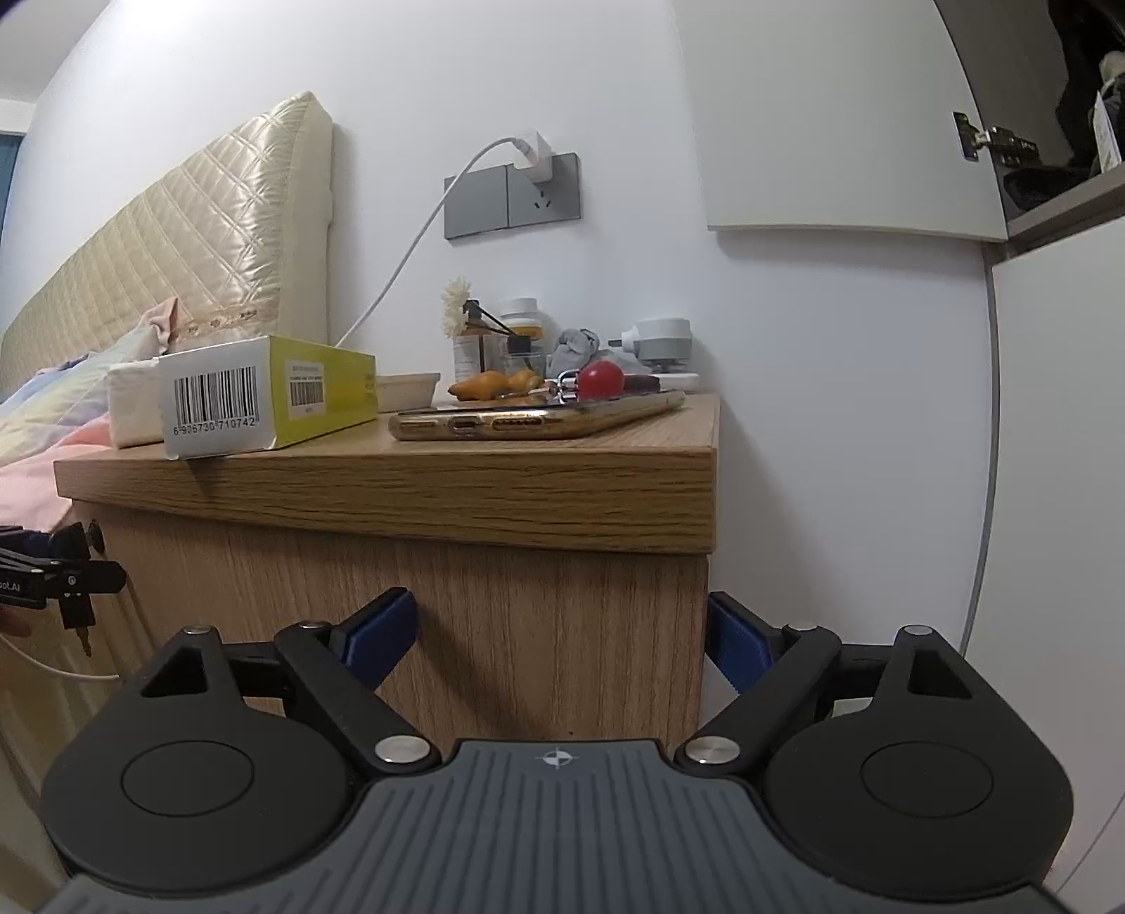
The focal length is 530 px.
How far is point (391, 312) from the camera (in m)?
0.626
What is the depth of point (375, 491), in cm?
14.0
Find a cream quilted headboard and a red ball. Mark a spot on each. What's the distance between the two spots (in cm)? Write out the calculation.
Cream quilted headboard: pixel (228, 233), depth ≈ 54.2 cm
Red ball: pixel (599, 382), depth ≈ 35.7 cm
Gap in the image plane ≈ 52.7 cm
Depth gap = 54.2 - 35.7 = 18.5 cm
Distance = √(gap in the image plane² + depth gap²) = √(52.7² + 18.5²) = 55.9 cm
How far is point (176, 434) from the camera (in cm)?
15.1
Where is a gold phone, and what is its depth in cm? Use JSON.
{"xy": [548, 420], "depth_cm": 13.9}
